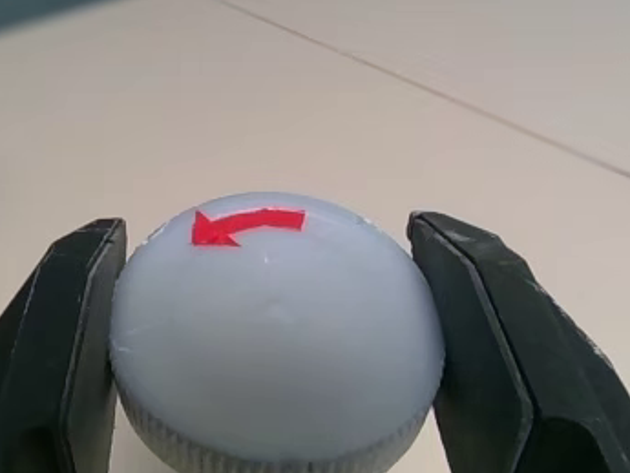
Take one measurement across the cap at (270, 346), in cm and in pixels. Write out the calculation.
True size ~ 4.9 cm
Opposite edges: (110, 346), (442, 346)
Apparent size = 442 - 110 = 332 px
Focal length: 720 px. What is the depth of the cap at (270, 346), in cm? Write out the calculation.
Distance from the camera = focal length * true size / apparent size = 720 * 4.9 / 332 = 10.6 cm
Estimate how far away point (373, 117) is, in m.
0.542
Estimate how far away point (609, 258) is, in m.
0.385
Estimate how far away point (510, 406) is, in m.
0.084
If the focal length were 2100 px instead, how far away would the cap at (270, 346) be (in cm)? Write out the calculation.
Distance from the camera = focal length * true size / apparent size = 2100 * 4.9 / 332 = 31.0 cm
